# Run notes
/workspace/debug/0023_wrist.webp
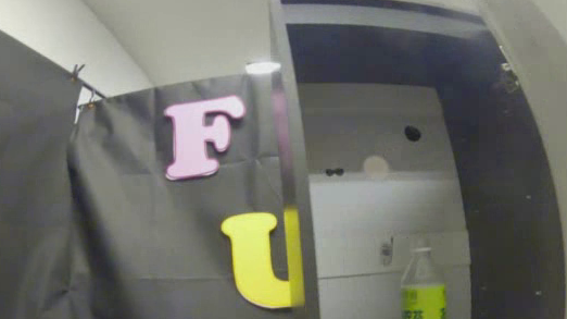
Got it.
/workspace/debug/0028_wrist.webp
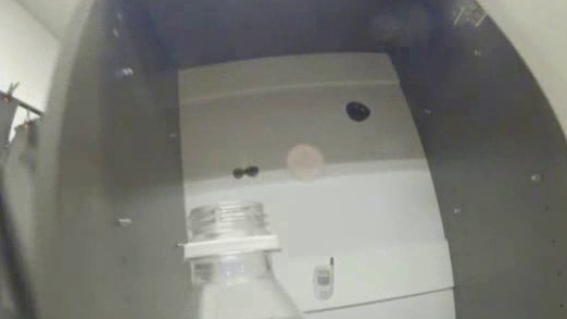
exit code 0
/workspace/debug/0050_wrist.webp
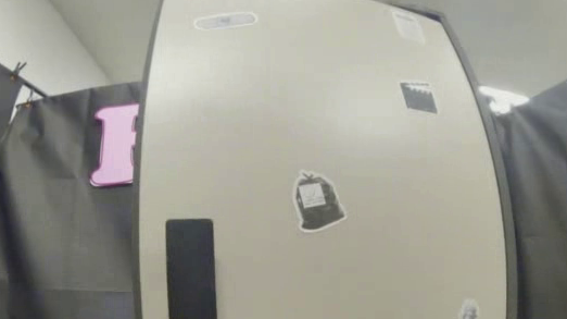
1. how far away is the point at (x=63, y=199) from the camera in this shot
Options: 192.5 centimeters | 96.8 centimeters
96.8 centimeters
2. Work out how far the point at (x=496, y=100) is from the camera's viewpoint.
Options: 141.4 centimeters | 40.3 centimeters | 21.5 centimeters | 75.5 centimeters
141.4 centimeters
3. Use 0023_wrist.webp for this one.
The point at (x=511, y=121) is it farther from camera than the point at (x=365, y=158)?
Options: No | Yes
No
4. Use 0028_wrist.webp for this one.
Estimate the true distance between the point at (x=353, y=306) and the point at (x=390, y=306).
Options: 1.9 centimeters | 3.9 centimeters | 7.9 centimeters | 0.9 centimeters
3.9 centimeters
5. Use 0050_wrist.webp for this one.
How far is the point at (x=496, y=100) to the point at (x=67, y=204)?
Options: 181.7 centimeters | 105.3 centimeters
181.7 centimeters
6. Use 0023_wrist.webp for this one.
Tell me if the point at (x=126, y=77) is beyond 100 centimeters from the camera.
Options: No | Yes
Yes
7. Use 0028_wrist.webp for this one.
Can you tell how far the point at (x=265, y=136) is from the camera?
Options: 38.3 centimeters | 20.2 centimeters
38.3 centimeters
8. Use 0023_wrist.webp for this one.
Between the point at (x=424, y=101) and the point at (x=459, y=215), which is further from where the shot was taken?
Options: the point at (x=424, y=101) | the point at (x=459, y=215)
the point at (x=424, y=101)
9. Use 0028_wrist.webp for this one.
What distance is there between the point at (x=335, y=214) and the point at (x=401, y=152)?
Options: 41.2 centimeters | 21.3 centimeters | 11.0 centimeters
11.0 centimeters
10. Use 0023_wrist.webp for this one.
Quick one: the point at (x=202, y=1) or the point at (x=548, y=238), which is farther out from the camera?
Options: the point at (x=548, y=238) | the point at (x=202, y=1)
the point at (x=202, y=1)
